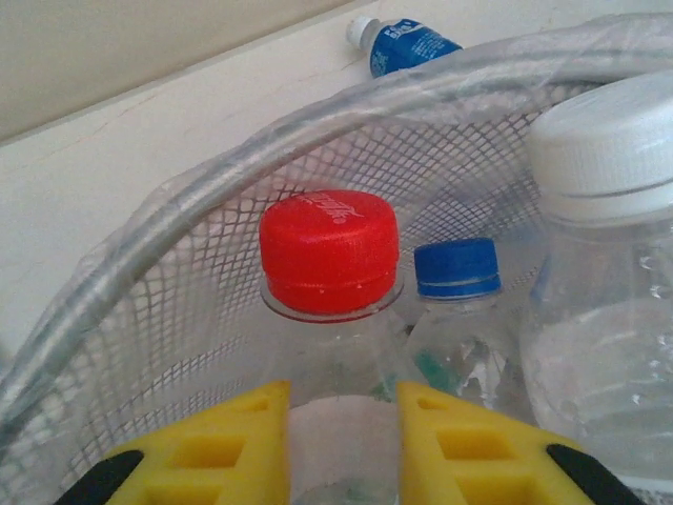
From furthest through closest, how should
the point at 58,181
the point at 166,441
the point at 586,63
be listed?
the point at 58,181, the point at 586,63, the point at 166,441

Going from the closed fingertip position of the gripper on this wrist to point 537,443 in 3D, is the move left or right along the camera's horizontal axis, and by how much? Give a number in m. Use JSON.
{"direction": "right", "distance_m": 0.030}

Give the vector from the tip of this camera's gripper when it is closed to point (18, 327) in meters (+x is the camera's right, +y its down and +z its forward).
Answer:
(-0.278, 0.031, 0.261)

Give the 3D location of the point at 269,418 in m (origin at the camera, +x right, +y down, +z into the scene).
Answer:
(-0.012, 0.030, 0.074)

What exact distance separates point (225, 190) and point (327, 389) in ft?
0.167

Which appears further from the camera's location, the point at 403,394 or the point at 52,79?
the point at 52,79

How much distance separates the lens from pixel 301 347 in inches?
3.33

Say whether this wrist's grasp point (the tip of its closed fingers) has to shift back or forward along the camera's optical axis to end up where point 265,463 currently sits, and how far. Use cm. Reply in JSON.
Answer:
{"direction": "back", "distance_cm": 3.2}

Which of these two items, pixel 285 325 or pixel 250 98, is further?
pixel 250 98

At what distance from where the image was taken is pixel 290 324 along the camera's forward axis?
3.47 inches

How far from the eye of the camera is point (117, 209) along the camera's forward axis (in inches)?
15.25

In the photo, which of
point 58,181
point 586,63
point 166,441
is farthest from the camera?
point 58,181

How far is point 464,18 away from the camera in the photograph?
17.67 inches

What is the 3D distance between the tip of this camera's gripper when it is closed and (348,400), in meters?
0.010

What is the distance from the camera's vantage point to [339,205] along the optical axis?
3.36 inches

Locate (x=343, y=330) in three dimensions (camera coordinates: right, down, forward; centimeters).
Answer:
(0.1, 1.6, 8.2)

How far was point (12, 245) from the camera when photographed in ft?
1.244

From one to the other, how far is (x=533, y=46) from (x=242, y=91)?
0.385 metres

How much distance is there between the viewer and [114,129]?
0.415 m

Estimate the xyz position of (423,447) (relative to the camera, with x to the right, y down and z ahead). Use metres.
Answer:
(0.013, 0.031, 0.064)

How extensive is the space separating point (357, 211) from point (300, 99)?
37.2 cm

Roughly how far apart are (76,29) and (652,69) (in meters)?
0.450

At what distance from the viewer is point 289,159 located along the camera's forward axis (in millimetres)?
92

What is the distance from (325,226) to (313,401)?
36mm

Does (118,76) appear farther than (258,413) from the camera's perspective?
Yes

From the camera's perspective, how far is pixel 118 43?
1.320 ft
